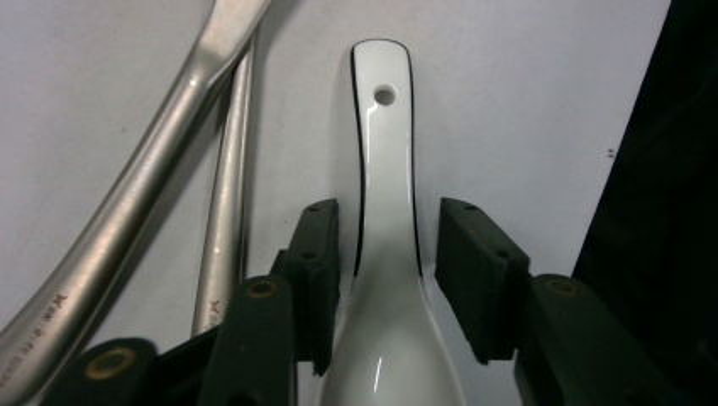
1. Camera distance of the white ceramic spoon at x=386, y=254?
Around 0.097 metres.
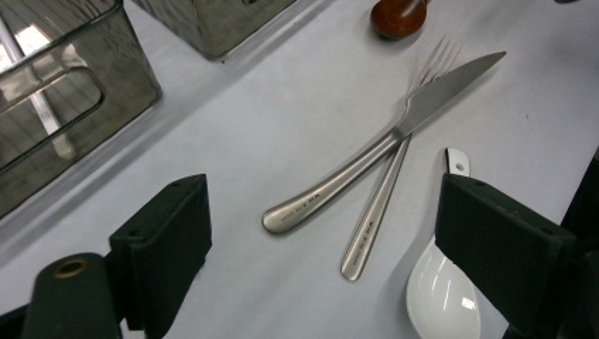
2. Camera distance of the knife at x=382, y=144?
Around 0.215 metres.
